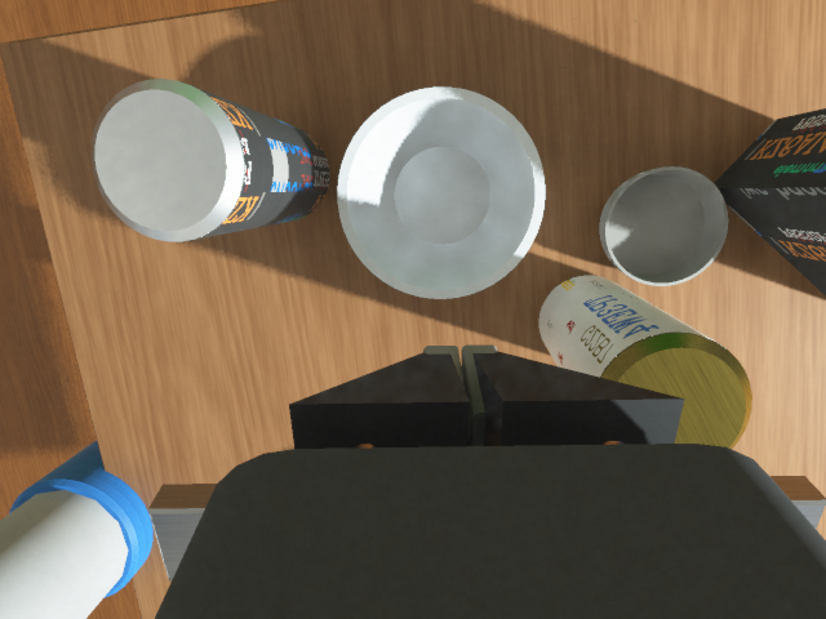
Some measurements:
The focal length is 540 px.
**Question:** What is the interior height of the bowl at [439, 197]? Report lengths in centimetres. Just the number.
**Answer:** 4.4

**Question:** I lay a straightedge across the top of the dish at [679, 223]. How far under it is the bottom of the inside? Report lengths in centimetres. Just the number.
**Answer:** 1.9

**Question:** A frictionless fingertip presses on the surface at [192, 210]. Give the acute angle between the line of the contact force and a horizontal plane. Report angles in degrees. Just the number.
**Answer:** 90

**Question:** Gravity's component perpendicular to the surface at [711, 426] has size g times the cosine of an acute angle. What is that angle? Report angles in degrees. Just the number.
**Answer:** 0

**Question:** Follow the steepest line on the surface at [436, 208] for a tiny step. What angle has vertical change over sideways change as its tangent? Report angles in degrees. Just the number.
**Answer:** 0

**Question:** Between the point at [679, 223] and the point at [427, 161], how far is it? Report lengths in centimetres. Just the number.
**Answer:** 14.0

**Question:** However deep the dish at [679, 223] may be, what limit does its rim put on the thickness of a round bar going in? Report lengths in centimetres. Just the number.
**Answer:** 5.7

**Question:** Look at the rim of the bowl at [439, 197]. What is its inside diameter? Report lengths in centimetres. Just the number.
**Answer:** 8.9

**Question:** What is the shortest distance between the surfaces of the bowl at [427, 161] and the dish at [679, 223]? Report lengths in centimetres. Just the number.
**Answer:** 4.0

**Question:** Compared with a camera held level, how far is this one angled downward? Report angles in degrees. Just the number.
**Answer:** 77

